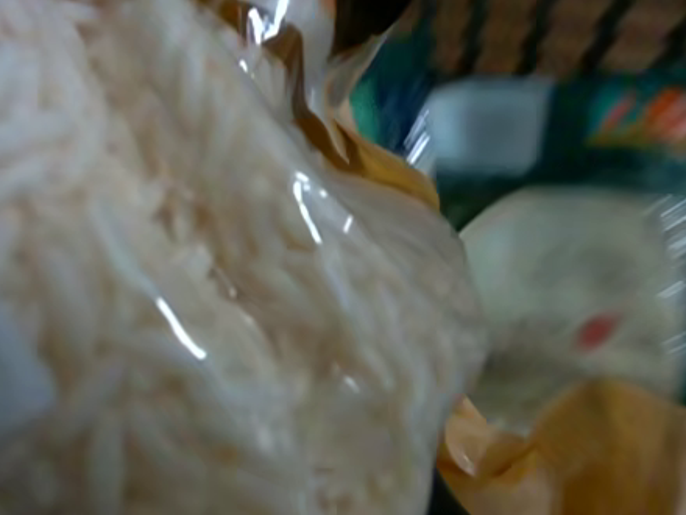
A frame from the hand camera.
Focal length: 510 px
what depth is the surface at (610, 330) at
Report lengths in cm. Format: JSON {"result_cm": 19.4}
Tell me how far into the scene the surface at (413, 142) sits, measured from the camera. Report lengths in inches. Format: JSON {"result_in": 9.7}
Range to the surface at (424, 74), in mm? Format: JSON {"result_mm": 263}
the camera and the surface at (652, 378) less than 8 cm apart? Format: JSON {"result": false}
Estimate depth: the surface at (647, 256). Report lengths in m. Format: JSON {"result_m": 0.197}
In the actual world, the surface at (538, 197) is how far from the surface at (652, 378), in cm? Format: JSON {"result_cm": 8.3}
